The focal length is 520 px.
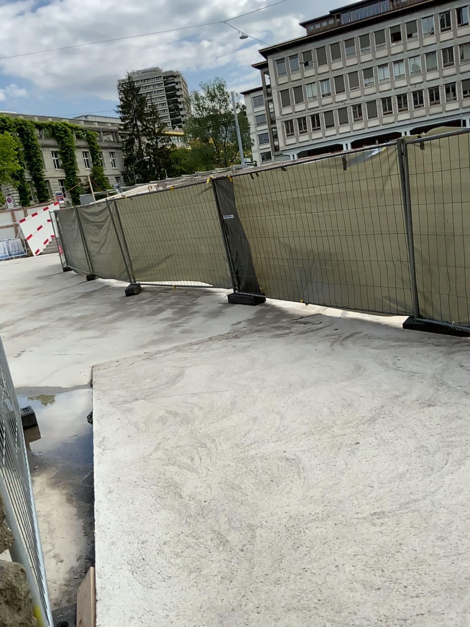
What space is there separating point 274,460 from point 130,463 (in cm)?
94

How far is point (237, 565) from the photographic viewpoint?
2.11 metres

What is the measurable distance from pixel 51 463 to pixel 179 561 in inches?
80.5

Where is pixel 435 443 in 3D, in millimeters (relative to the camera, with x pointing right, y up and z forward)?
(1107, -729, 2885)

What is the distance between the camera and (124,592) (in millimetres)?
2061

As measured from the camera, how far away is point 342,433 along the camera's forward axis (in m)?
3.20

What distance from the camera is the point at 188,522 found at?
249cm

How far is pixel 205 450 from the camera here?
329cm

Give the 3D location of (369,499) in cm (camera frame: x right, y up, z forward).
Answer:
(63, -88, 244)

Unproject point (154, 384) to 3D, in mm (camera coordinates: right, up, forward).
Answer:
(-784, -699, 4996)

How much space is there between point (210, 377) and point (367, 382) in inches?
59.7

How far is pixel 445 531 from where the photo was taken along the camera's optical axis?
212 centimetres

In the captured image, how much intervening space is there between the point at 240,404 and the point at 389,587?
2238mm

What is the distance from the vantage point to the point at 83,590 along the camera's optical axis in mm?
2229

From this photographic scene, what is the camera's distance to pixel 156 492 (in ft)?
9.32

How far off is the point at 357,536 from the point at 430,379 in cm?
194

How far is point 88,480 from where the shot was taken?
3613 millimetres
